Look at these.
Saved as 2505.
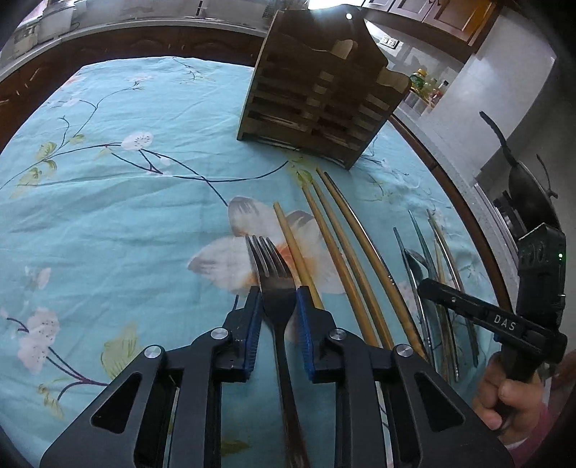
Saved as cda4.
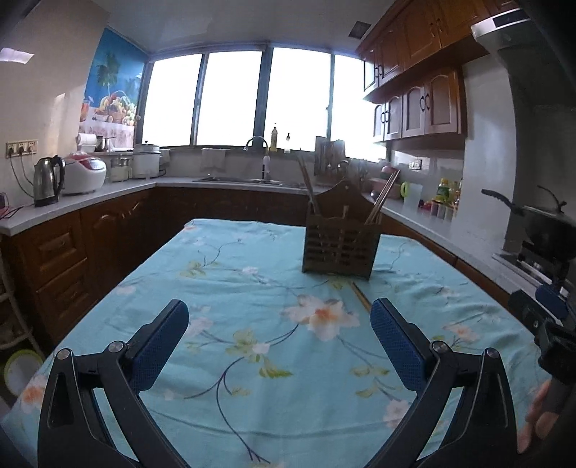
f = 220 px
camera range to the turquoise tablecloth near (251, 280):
37.9cm
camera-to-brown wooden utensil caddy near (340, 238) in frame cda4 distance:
40.1cm
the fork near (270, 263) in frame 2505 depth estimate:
14.0cm
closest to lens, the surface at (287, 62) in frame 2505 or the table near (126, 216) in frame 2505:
The table near (126, 216) in frame 2505
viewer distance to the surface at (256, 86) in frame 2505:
16.5cm
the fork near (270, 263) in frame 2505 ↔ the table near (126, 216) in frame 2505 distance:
10.1cm
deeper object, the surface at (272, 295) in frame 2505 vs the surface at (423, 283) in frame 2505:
The surface at (423, 283) in frame 2505
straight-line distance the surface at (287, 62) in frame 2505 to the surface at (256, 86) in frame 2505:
3.6cm
